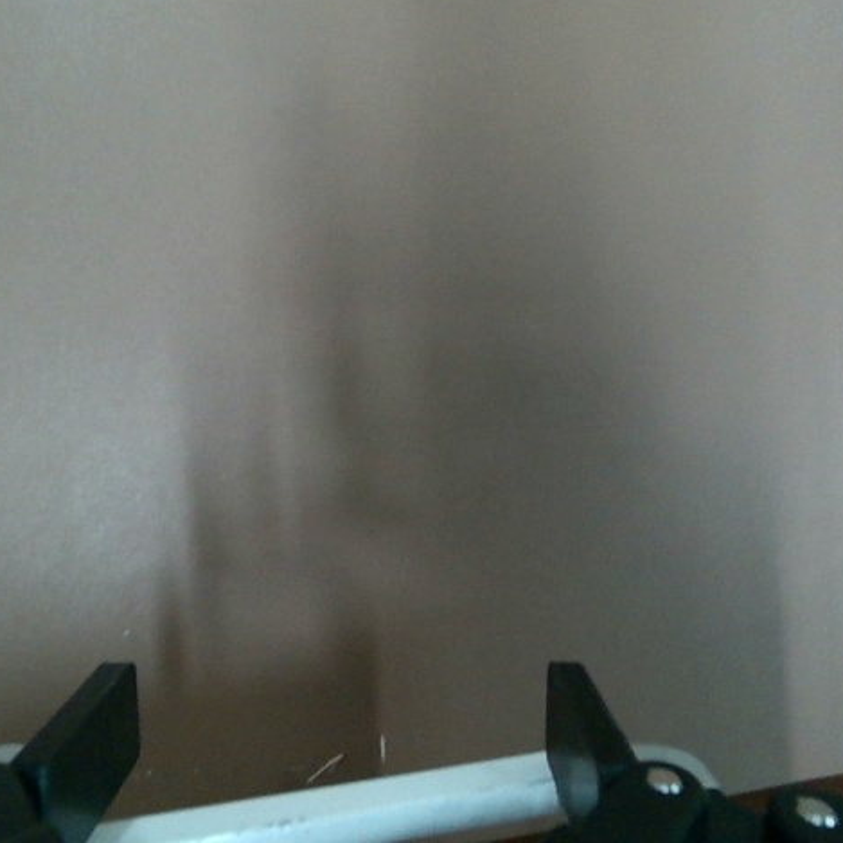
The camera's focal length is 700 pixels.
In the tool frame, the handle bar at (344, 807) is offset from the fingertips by zero centimetres right, one centimetre down and three centimetres back.
